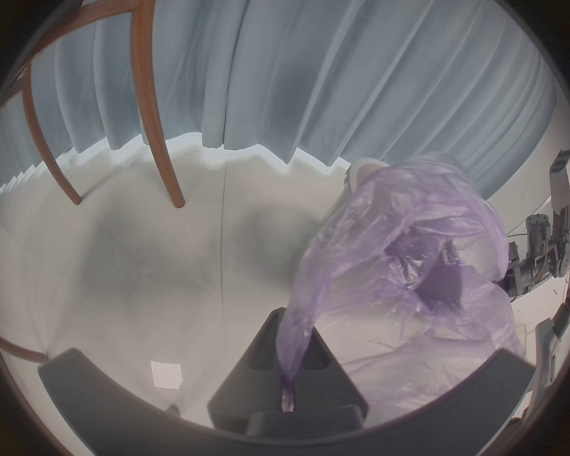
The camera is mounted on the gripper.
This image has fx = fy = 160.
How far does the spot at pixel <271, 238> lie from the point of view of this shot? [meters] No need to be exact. around 0.36 m
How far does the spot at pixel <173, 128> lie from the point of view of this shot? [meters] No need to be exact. around 0.36 m
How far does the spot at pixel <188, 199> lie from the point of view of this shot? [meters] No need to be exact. around 0.34 m
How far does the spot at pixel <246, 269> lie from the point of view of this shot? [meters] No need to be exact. around 0.31 m
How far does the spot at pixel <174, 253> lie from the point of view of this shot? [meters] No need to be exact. around 0.27 m
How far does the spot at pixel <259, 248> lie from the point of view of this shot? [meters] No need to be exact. around 0.34 m
